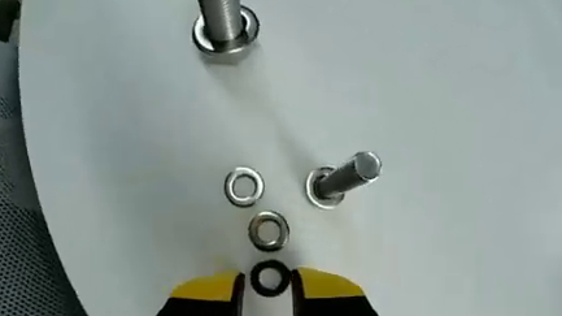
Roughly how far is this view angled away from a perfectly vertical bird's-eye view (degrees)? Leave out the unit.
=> 13
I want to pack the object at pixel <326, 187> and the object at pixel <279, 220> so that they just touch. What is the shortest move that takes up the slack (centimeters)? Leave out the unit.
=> 1.5
